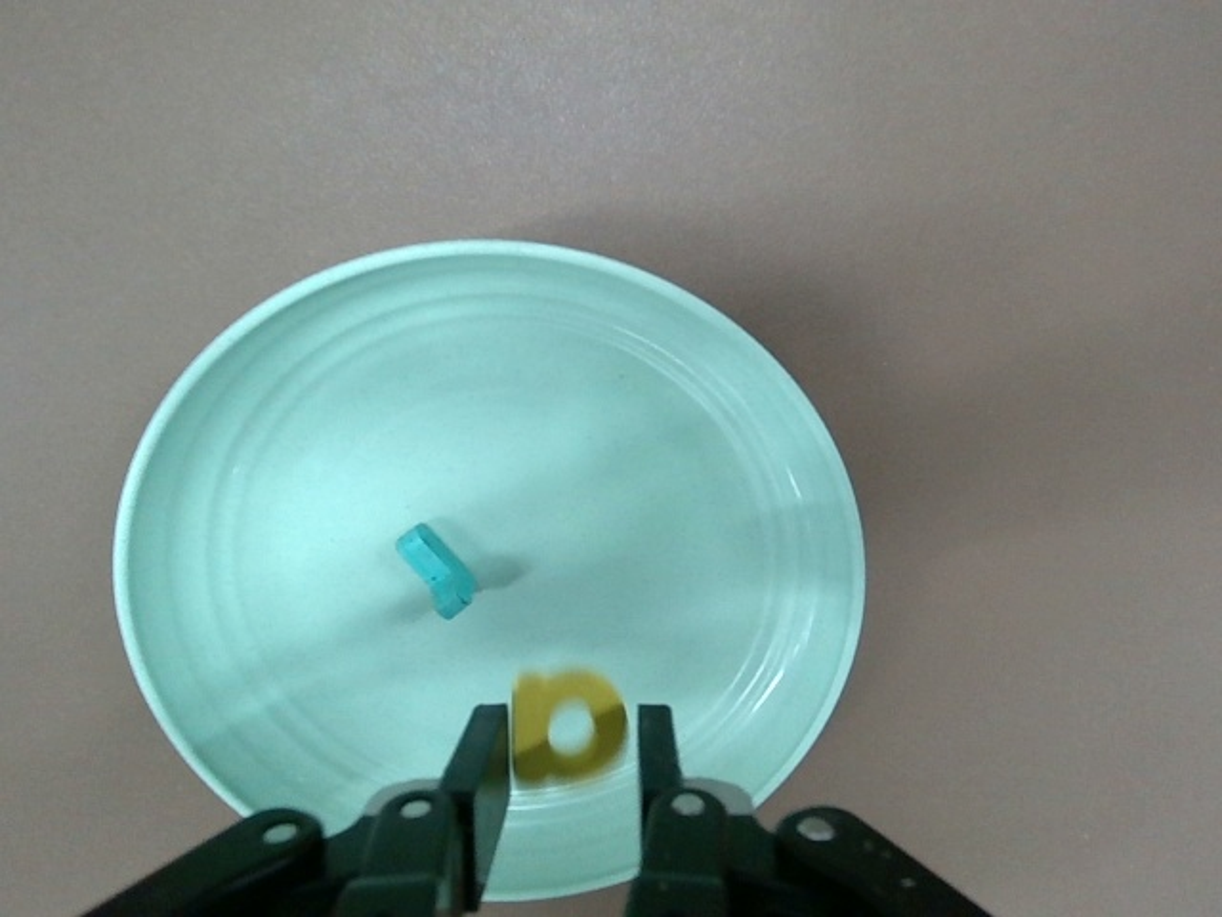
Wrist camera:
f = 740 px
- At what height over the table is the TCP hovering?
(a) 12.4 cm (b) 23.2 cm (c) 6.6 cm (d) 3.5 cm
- (c) 6.6 cm
